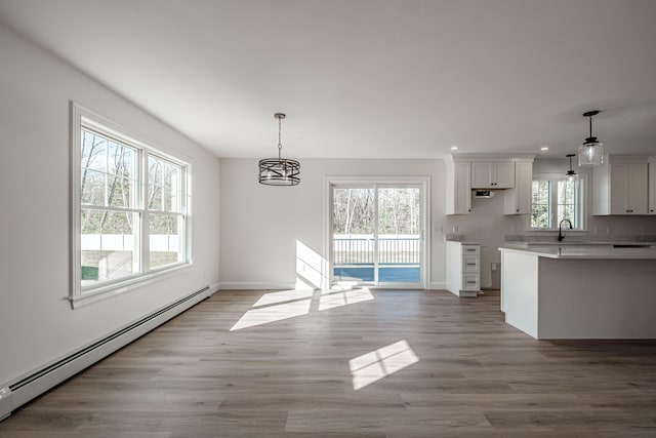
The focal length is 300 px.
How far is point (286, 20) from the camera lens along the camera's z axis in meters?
1.84

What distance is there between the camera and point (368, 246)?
5781 mm

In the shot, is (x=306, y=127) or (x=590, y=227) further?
(x=590, y=227)

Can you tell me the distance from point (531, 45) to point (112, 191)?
12.5 ft

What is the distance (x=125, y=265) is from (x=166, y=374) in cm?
139

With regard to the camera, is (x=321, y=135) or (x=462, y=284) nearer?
(x=321, y=135)

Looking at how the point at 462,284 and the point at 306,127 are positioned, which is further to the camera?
the point at 462,284

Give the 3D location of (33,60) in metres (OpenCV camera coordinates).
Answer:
(-2.06, -1.11, 2.13)

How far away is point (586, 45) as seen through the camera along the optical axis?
2084 mm

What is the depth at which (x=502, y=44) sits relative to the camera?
207 cm

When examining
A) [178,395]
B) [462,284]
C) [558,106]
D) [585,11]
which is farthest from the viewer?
[462,284]

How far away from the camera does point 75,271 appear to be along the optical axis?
2.47 meters

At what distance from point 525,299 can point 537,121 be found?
211cm

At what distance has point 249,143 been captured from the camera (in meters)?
4.62

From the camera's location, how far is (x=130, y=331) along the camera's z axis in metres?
3.09

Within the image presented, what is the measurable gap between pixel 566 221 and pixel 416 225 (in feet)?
9.16

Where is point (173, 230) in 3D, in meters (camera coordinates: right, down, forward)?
(-2.17, 0.16, 4.29)

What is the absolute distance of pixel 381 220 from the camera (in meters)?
5.76

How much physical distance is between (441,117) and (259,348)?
10.5 ft

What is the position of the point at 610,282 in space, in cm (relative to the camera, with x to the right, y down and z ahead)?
(300, 68, 324)

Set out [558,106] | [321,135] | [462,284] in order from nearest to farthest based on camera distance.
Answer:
[558,106] → [321,135] → [462,284]

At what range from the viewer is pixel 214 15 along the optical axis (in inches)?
71.1

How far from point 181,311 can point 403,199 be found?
4135 millimetres
